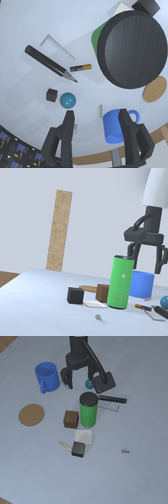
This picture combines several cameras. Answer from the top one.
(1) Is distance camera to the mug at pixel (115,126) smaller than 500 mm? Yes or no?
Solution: yes
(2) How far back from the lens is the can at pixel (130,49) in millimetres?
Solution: 42
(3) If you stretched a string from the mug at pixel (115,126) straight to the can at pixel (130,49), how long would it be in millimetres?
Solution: 212
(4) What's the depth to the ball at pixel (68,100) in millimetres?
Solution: 194
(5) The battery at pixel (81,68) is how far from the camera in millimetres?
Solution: 180
